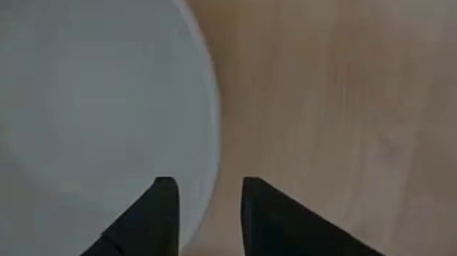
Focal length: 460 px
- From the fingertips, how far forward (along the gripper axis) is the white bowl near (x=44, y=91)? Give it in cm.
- 15.3 cm
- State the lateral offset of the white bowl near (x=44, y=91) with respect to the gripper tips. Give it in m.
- 0.084 m left
